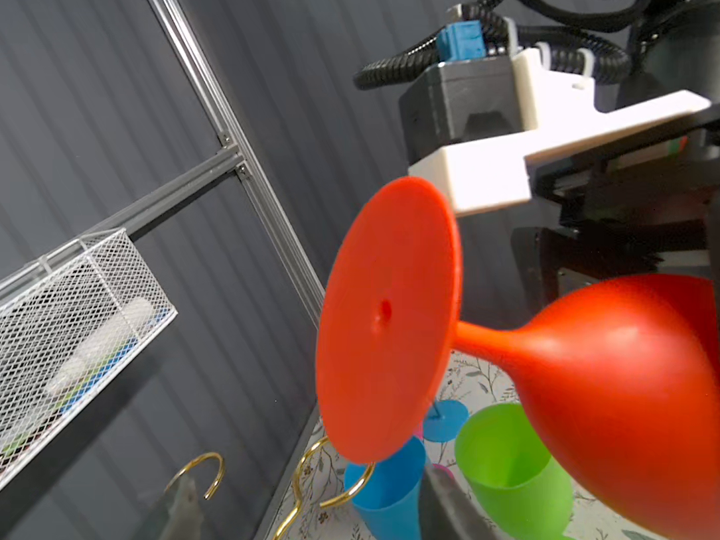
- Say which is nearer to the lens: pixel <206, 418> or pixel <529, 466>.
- pixel <529, 466>
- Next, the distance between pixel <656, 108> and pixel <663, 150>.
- about 14 mm
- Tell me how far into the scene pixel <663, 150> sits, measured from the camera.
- about 157 mm
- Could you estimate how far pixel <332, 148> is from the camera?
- about 775 mm
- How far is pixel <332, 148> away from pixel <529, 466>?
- about 535 mm
